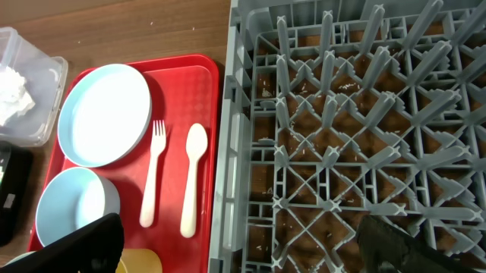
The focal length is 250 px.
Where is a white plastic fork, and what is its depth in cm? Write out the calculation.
Location: (157, 146)
Edge pixels: (146, 227), (161, 121)
Size in pixels = √((161 − 146)² + (227 − 121)²) = 107 px
True size ≈ 15.8 cm
Depth = focal length × true size ÷ size in pixels = 250 × 15.8 ÷ 107 = 36.9 cm
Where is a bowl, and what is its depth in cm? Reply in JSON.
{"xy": [80, 198], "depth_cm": 38.2}
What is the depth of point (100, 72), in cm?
43.6
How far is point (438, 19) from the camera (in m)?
0.325
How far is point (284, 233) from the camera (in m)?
0.300
